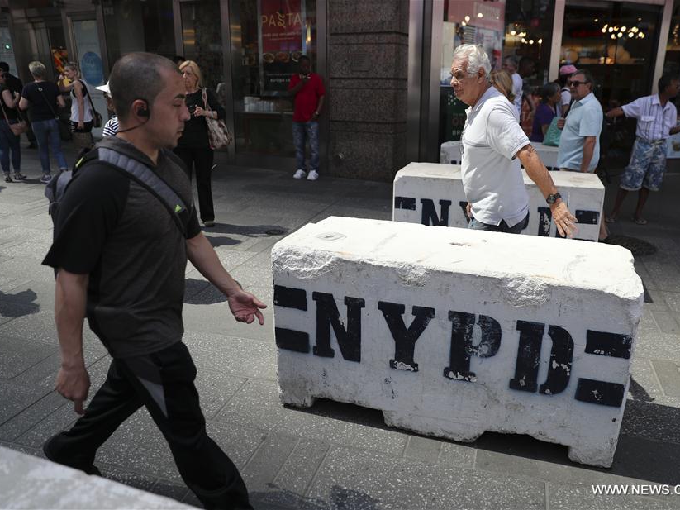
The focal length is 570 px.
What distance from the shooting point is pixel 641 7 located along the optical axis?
32.0 ft

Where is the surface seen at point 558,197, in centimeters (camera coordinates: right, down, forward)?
(121, -32, 315)

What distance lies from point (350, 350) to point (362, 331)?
0.14m

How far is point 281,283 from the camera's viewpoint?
304cm

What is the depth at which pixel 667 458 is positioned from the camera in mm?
2764

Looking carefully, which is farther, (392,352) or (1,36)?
(1,36)

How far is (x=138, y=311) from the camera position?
1944 millimetres

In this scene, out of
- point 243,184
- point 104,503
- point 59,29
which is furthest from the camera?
point 59,29

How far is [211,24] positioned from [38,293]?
24.1 feet

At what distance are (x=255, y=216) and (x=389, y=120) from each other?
313 cm

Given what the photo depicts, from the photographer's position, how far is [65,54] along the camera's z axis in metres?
13.0

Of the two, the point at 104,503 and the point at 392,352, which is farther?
the point at 392,352

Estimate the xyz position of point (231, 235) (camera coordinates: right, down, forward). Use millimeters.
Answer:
(-1218, -223, 6437)

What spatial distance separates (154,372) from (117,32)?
1172 cm

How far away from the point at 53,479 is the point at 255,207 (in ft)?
21.8

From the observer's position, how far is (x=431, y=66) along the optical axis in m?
9.27

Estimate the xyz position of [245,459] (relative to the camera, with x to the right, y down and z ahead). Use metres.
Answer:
(-0.45, 0.99, 2.76)

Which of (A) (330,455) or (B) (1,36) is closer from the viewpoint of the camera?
(A) (330,455)

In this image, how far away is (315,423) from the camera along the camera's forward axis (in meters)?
3.06

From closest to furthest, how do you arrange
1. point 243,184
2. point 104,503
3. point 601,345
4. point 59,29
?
point 104,503, point 601,345, point 243,184, point 59,29

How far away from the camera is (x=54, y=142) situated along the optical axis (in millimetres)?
9135

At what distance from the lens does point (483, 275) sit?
2.62m

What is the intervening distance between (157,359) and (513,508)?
1.62m
